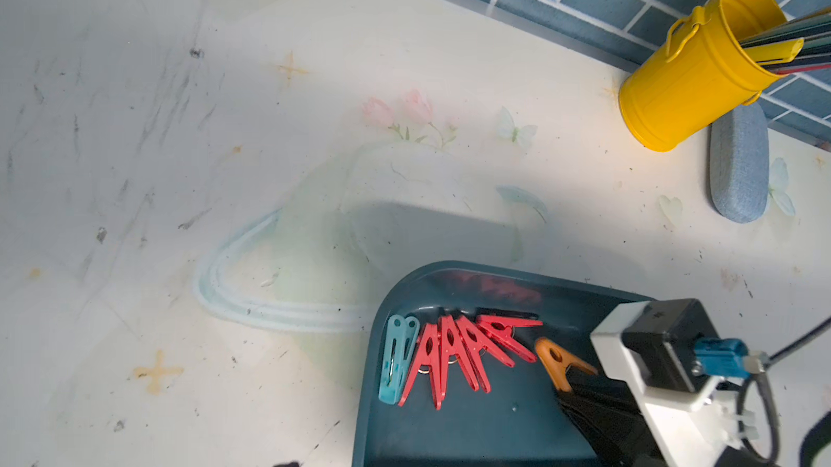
Question: If the camera image were accidentally flipped horizontally once, which side of the gripper would the orange clothespin at (558,359) be on, right or left?
[A] right
[B] left
Answer: B

Question: False or true: from the camera, it is false that the red clothespin at (426,355) is right of the orange clothespin at (558,359)?
[A] true
[B] false
Answer: A

